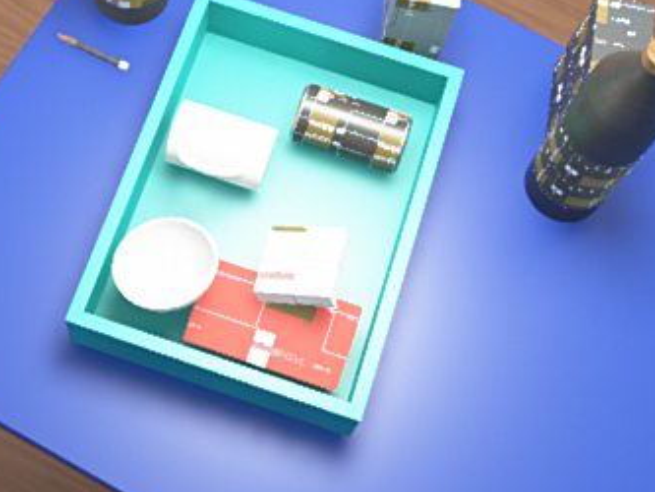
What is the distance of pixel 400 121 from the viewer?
136.2 cm

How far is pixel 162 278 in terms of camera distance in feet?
4.22

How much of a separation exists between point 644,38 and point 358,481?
1.748ft

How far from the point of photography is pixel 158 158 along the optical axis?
1.38 meters

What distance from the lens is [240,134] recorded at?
1330mm

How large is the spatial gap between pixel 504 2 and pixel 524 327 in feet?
4.15

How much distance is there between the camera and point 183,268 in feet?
4.23

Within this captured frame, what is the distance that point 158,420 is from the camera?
1.29 meters

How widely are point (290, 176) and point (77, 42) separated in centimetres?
28.4

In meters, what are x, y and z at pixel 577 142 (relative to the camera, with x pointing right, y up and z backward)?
(0.244, 0.102, -1.266)

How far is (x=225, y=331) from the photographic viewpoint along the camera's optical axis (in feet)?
4.21

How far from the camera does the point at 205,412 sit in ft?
4.27

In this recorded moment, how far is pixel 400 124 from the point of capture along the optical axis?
1359mm

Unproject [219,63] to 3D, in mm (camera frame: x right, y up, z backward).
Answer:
(-122, 205, -1431)

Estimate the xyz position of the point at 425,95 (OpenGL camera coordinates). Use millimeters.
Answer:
(110, 168, -1430)

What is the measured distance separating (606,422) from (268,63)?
0.53 meters
